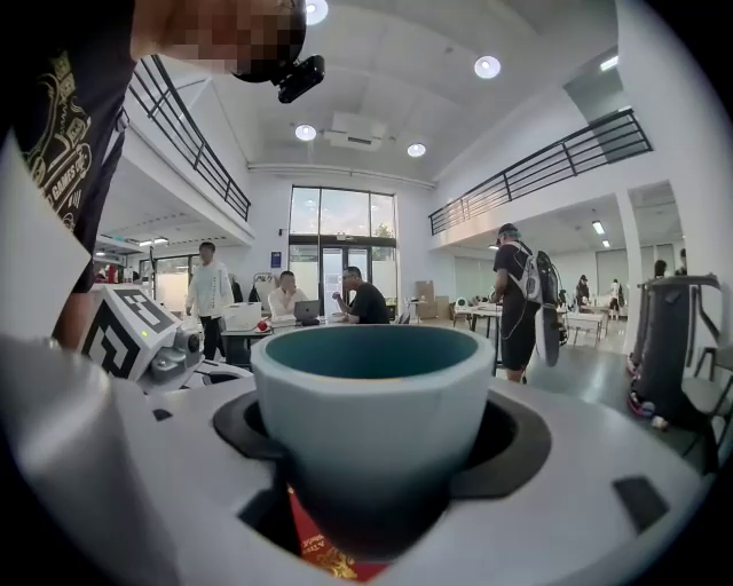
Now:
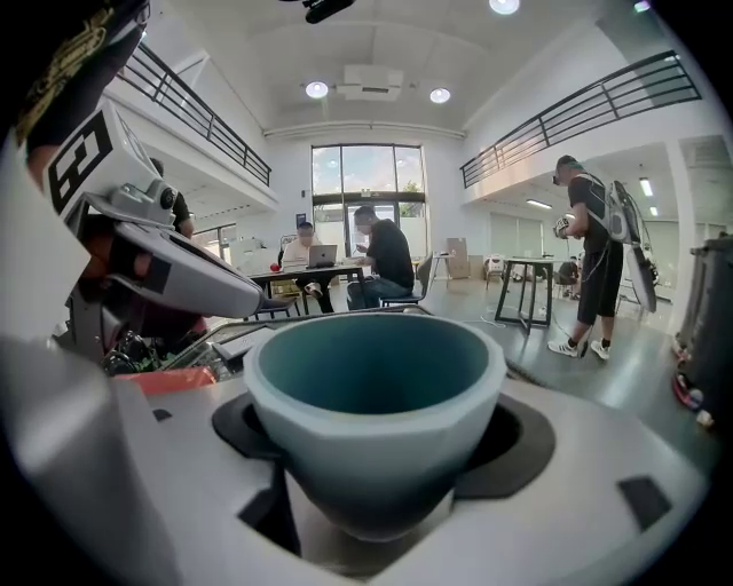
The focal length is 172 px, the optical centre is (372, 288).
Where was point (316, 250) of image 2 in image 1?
[300, 305]
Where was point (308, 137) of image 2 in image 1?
[291, 177]
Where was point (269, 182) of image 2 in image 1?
[247, 217]
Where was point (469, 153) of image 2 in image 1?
[437, 203]
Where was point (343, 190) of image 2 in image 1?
[319, 232]
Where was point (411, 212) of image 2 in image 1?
[383, 255]
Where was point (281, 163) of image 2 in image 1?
[261, 198]
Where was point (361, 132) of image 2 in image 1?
[341, 177]
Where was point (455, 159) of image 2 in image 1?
[425, 208]
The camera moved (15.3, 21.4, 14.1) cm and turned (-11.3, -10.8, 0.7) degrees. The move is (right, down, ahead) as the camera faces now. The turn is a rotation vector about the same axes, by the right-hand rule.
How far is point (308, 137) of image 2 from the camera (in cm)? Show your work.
Same point in image 1: (291, 177)
Lens distortion: too large to triangulate
Depth by eye ≈ 416.3 cm
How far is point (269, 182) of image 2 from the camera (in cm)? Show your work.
Same point in image 1: (247, 217)
Lens distortion: too large to triangulate
Depth by eye ≈ 423.3 cm
